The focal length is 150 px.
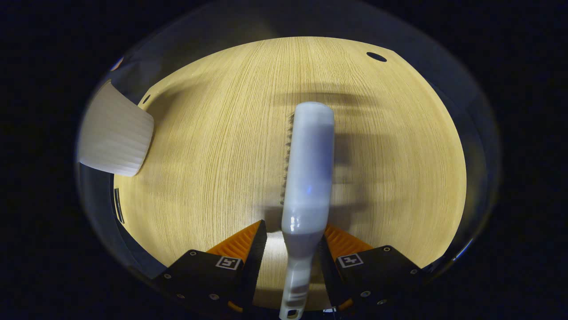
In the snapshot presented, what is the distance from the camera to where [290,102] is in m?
0.175

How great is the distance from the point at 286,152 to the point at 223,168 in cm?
8.1

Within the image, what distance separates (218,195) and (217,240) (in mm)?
71

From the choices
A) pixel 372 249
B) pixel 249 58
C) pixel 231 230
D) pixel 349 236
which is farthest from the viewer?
pixel 249 58

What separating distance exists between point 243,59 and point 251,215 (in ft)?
1.108

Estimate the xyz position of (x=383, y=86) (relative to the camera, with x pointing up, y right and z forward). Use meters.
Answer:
(0.146, 0.163, 0.161)

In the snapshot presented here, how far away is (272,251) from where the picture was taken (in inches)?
5.30

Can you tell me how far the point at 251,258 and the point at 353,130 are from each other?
17.8 centimetres

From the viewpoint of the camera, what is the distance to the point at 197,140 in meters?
0.184

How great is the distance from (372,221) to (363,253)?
78mm

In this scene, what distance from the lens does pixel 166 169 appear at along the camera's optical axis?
0.185m

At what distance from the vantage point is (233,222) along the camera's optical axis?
0.487 feet

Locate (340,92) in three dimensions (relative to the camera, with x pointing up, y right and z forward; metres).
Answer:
(0.115, 0.078, 0.169)

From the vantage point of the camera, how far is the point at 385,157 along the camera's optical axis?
139mm

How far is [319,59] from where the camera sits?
0.632 ft

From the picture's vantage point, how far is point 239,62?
8.82 inches

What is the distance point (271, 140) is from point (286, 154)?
27mm

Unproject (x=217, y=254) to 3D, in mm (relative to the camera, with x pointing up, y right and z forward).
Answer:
(-67, -43, 66)

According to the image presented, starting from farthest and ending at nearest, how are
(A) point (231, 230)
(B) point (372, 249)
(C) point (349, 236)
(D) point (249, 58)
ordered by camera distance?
1. (D) point (249, 58)
2. (A) point (231, 230)
3. (C) point (349, 236)
4. (B) point (372, 249)

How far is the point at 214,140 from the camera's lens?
17.8 centimetres

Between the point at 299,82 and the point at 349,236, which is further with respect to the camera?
the point at 299,82

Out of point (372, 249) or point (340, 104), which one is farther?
point (340, 104)

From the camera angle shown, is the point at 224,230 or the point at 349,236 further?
the point at 224,230
